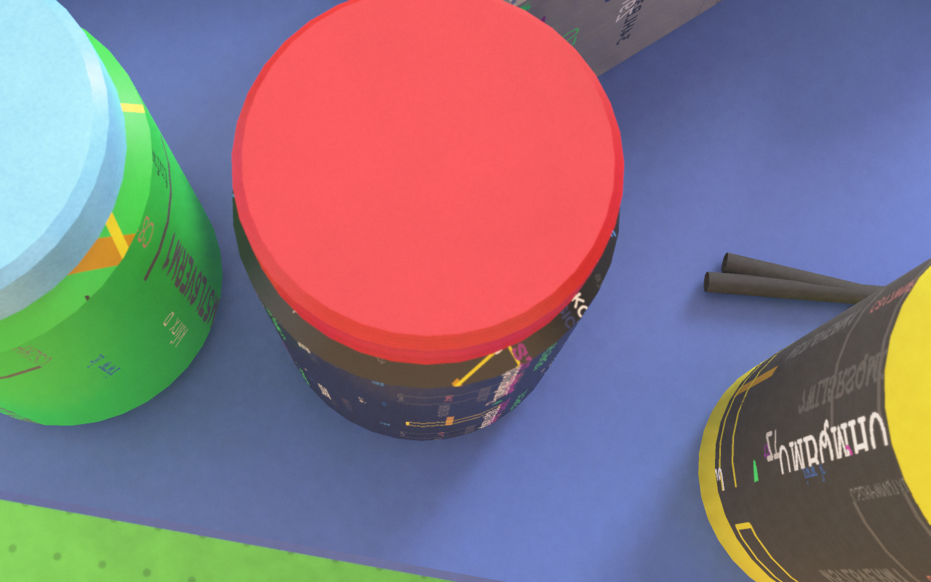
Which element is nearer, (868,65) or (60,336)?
(60,336)

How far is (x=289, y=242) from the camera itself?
6.54 inches

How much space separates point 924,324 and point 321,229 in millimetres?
93

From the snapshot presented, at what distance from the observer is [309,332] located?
18.0cm

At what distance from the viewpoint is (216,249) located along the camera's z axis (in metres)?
0.254

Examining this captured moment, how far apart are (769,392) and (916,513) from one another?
0.203 ft

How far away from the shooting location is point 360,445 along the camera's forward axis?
25.5cm

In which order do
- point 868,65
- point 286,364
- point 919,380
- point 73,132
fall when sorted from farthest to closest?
point 868,65 → point 286,364 → point 73,132 → point 919,380

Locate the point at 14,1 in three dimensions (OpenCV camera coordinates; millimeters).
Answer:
(-77, -49, 175)

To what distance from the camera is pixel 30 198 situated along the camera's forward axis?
165mm

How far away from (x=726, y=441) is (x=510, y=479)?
0.054m

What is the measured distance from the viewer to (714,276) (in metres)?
0.267

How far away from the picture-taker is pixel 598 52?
268 mm

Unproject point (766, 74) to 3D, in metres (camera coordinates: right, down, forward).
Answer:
(0.085, -0.061, 0.289)

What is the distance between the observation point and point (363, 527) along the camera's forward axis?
25.0cm

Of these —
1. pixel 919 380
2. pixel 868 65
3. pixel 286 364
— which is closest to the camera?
pixel 919 380

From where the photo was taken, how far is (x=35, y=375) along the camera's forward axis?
7.75 inches

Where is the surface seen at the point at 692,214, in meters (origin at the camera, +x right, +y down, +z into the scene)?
(0.061, -0.021, 0.277)

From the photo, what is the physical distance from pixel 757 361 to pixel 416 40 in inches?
5.42

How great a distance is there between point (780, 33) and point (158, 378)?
19.5 cm

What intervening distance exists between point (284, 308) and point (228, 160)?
0.105m

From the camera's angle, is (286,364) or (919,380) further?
(286,364)
